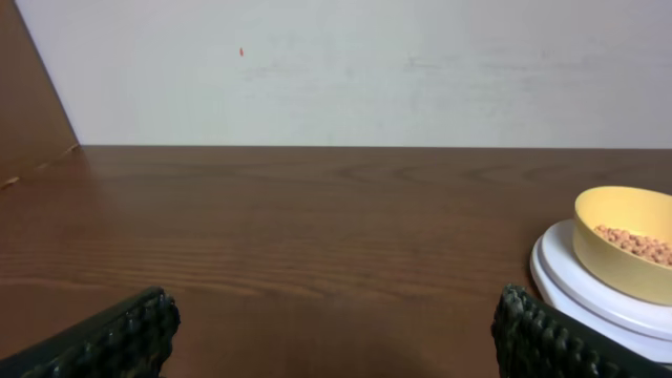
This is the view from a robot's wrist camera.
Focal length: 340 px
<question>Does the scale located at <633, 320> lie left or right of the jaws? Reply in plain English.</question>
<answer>Going by the photo, right.</answer>
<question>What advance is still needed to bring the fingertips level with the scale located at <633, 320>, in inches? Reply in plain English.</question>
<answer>Close to 4.6 in.</answer>
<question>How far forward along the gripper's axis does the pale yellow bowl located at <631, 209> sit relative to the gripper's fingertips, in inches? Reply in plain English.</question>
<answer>8.4 in more.</answer>
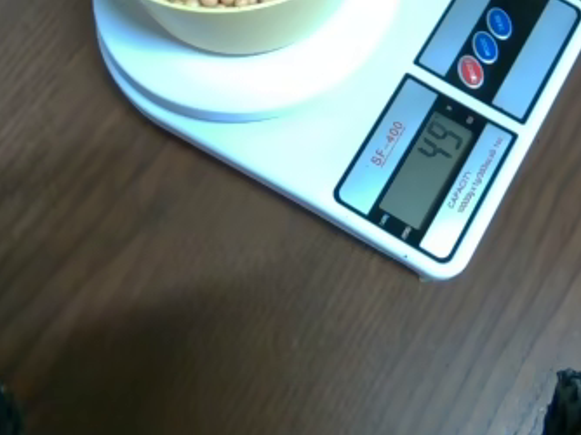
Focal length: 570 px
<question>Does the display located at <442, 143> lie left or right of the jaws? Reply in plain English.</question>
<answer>Going by the photo, right.</answer>
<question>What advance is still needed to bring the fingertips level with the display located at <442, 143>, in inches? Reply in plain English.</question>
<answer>Close to 6.4 in.</answer>
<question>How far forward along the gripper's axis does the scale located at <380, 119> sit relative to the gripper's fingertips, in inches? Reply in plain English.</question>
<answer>6.7 in more.</answer>
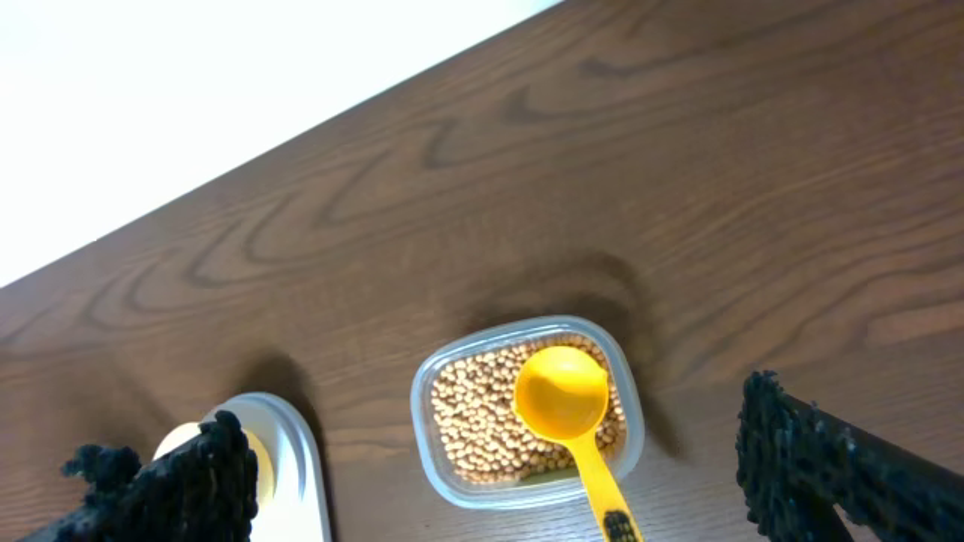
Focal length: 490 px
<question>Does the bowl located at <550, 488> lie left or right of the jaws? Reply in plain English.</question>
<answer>Going by the photo, right.</answer>
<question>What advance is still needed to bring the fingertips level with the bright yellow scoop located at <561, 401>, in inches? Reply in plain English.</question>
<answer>Close to 8.0 in.</answer>
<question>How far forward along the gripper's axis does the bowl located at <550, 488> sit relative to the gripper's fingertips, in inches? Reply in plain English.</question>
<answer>6.4 in more.</answer>
